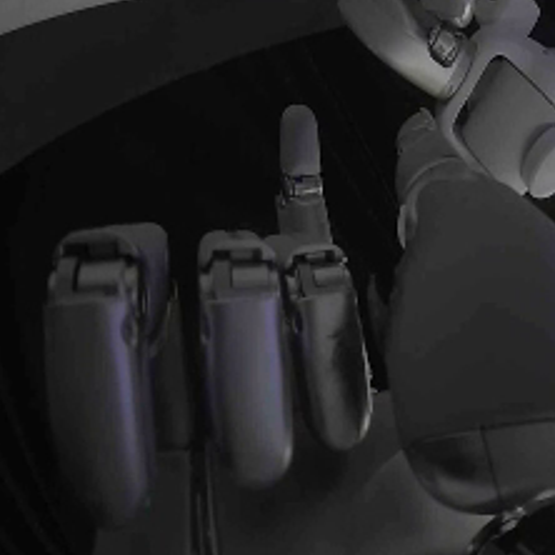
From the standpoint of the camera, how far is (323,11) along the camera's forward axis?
0.485 metres

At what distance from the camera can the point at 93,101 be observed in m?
0.290

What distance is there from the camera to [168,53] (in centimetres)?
31.2

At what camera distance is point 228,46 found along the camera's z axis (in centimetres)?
39.3

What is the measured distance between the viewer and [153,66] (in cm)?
31.5

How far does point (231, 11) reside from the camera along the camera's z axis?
31.5cm

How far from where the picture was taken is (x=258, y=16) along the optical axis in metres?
0.366

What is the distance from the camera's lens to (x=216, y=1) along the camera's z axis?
27.9 cm
